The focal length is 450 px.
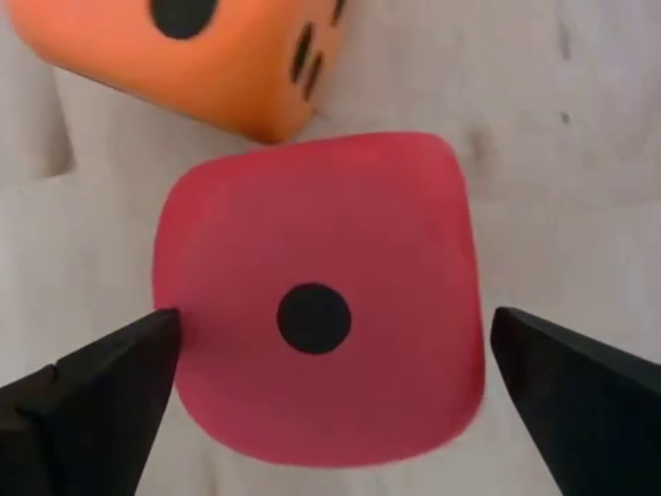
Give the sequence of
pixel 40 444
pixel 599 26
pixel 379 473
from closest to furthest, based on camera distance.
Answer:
pixel 40 444 < pixel 599 26 < pixel 379 473

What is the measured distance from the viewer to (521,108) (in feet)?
0.57

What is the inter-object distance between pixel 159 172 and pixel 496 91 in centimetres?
14.1

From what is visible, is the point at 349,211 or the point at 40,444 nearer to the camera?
the point at 40,444

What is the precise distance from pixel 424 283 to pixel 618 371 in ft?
0.14

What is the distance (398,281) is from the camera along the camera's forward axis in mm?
107

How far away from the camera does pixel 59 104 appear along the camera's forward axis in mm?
190

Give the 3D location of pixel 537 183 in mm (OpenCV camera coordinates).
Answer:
(78, -24, 176)

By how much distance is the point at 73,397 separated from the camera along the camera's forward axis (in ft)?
0.20

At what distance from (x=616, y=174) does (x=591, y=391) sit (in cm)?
12.4

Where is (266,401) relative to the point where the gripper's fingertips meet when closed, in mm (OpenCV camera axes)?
(-18, 20, 3)

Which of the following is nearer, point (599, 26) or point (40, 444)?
point (40, 444)

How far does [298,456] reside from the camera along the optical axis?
114 mm

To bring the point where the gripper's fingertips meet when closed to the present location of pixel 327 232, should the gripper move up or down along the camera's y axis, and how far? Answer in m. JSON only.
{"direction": "up", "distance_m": 0.023}

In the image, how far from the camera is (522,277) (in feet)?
0.59

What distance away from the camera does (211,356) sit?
0.11 meters

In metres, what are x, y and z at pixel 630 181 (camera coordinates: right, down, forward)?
(0.110, -0.025, 0.173)

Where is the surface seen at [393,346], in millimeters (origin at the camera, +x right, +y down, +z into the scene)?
(15, 24, 109)

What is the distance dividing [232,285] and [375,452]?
0.06 meters

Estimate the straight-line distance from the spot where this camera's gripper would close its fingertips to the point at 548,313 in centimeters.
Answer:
11.0

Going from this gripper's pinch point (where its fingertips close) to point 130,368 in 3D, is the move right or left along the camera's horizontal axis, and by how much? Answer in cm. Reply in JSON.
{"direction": "left", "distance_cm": 3.7}

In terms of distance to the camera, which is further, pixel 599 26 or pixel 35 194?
pixel 35 194

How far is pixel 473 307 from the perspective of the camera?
10.8 cm

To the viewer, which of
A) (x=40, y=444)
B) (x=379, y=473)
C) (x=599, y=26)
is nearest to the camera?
(x=40, y=444)

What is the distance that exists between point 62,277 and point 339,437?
15.8 centimetres

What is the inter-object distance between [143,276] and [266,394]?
0.359ft

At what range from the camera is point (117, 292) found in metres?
0.20
